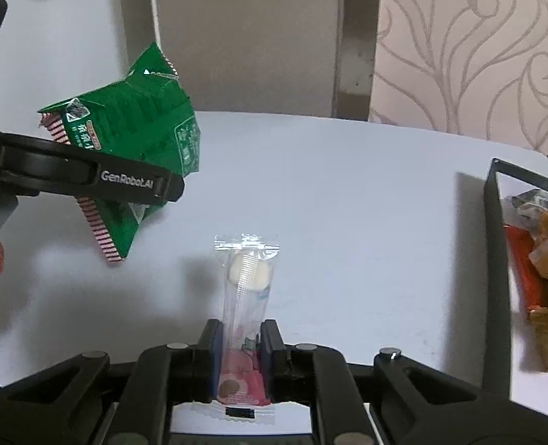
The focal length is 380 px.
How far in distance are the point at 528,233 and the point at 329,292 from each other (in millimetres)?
209

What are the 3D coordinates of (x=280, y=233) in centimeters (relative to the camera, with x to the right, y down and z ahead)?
(0.5, 0.9, 31.0)

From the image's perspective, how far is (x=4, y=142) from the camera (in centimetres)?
11.1

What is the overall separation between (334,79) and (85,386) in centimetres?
54.3

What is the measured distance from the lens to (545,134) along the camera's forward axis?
0.56 metres

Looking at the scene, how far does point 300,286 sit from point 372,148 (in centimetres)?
23.6

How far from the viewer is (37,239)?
0.29m

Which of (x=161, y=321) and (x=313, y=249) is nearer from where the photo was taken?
(x=161, y=321)

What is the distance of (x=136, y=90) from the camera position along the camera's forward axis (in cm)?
21.5

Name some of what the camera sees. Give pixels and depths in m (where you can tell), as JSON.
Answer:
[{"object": "dark rectangular tray", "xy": [493, 236], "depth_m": 0.292}, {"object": "white bench", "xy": [345, 204], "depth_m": 0.344}, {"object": "clear slim candy packet", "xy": [245, 318]}]

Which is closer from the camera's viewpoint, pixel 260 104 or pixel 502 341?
pixel 502 341

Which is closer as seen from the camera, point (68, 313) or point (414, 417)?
point (414, 417)

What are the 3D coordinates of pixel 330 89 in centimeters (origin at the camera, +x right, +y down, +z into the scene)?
(8.6, -19.9, 54.6)

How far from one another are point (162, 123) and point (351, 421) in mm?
215

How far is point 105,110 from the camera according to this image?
0.19 m

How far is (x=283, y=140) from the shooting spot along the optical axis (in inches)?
17.36

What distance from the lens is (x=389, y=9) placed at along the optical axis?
0.50 meters

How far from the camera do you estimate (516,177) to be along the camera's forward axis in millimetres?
349
